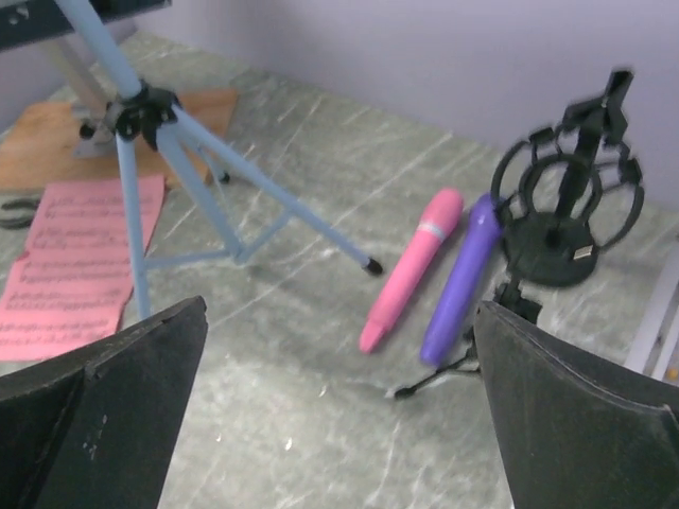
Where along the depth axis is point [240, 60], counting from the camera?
about 903 millimetres
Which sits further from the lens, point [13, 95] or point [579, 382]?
point [13, 95]
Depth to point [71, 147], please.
about 825 millimetres
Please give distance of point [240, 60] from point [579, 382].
about 947 millimetres
